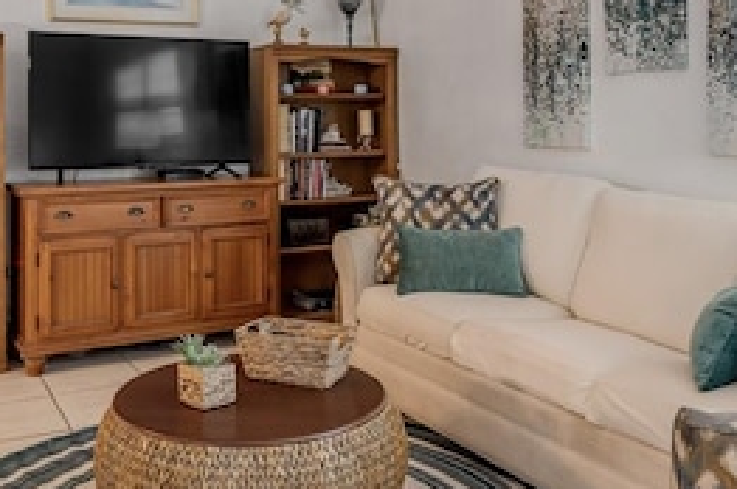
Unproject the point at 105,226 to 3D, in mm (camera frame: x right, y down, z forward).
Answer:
(-1243, -94, 3766)

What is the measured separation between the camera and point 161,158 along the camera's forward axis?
159 inches

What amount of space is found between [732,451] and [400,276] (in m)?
1.89

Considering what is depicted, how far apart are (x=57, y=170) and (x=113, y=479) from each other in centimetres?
230

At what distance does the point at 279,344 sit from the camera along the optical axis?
2.34 m

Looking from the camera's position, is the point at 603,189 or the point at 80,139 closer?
the point at 603,189

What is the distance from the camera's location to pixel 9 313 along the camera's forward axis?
3.95m

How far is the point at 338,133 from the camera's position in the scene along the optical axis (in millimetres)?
4697

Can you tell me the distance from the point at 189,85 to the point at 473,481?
2379 mm

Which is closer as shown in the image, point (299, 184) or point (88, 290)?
point (88, 290)

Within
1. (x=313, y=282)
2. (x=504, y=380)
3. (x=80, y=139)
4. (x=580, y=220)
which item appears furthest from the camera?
(x=313, y=282)

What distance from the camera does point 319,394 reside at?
2.27m

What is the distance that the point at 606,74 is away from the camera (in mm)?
3455

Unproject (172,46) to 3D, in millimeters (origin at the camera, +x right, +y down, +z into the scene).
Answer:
(-1004, -1017, 3999)

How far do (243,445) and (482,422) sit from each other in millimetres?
1138

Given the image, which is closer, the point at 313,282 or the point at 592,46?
the point at 592,46

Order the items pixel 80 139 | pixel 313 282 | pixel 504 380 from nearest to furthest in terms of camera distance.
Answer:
pixel 504 380 → pixel 80 139 → pixel 313 282

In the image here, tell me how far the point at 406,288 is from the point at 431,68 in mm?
1637

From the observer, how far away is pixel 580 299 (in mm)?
3076

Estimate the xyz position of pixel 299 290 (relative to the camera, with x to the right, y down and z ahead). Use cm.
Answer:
(-40, 24, 467)

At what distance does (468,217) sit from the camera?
3.46m

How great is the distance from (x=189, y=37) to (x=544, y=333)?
8.35 ft

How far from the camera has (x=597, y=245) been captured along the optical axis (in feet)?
10.1
